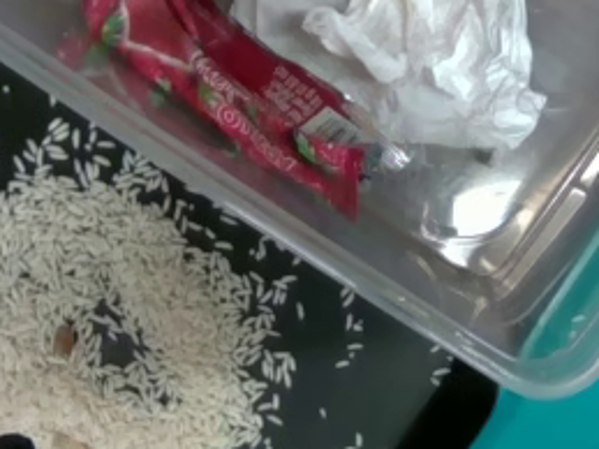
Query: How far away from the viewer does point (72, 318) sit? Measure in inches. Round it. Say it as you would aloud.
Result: twelve inches
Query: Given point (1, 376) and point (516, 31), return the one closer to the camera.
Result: point (516, 31)
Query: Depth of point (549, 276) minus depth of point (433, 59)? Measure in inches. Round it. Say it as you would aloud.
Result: two inches
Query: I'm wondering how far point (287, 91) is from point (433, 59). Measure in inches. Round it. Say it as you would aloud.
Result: two inches
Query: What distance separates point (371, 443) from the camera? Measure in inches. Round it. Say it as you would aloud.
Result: twelve inches
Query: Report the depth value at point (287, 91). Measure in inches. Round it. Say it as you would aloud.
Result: nine inches
